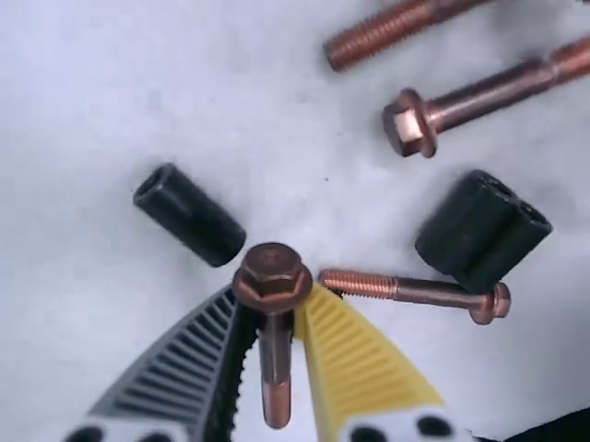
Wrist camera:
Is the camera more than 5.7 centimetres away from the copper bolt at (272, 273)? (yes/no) yes
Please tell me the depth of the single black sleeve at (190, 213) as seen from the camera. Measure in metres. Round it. 0.13 metres
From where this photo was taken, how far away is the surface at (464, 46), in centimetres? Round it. 12 centimetres
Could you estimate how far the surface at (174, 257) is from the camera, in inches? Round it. 6 inches
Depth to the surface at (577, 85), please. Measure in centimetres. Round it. 13 centimetres
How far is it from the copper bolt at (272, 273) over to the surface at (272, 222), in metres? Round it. 0.04 metres
